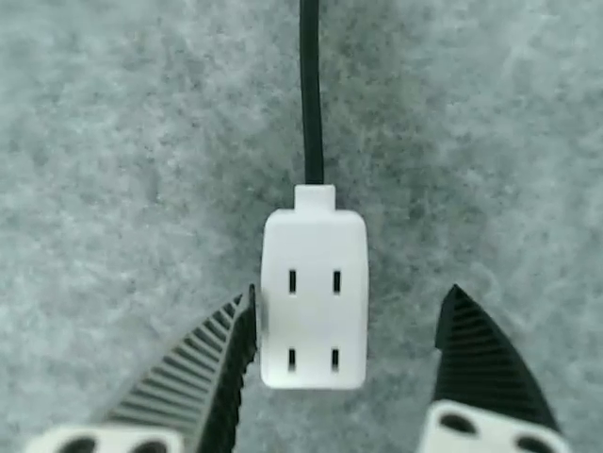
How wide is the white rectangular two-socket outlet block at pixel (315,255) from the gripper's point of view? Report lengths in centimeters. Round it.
3
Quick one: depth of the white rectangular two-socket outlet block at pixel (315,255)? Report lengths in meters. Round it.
0.11
